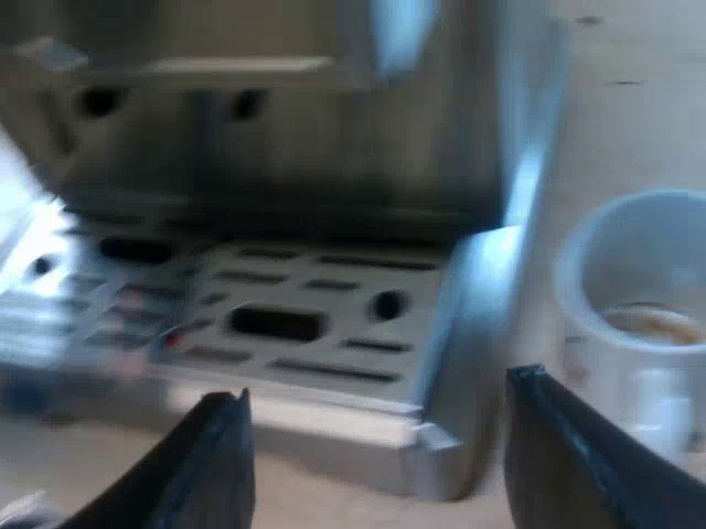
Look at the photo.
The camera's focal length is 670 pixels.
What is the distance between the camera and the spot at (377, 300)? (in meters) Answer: 0.341
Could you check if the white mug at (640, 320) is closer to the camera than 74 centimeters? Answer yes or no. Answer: yes
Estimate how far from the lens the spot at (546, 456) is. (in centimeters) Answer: 10.3
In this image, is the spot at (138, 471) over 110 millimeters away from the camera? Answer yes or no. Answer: no
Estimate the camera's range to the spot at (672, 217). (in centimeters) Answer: 29.9
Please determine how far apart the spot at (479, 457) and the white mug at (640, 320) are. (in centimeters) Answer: 11.0
